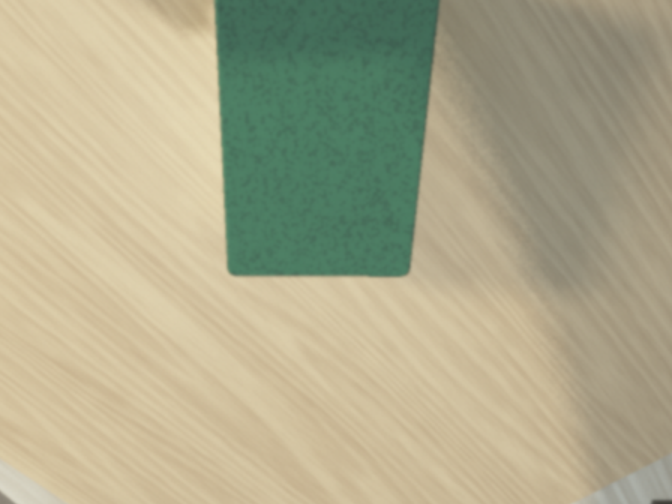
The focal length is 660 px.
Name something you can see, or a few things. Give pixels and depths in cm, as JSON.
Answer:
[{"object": "sponge", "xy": [323, 126], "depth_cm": 18.1}]

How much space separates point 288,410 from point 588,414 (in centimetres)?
13.0

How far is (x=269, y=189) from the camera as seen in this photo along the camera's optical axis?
189 mm

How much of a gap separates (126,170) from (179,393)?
10.1 centimetres

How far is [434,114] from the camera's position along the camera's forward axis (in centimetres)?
22.1

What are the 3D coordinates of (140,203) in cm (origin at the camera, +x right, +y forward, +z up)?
(-7.0, 23.0, 1.7)

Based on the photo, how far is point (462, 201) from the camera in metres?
0.238

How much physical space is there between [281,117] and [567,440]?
0.206m

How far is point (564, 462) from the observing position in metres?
0.305

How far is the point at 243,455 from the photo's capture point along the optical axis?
0.957 ft

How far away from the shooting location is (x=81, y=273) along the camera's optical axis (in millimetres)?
242

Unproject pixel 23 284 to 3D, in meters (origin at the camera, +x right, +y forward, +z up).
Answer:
(-0.119, 0.242, -0.012)

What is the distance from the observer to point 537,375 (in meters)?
0.279

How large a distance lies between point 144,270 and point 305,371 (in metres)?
0.078

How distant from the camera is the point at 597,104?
22.3 cm
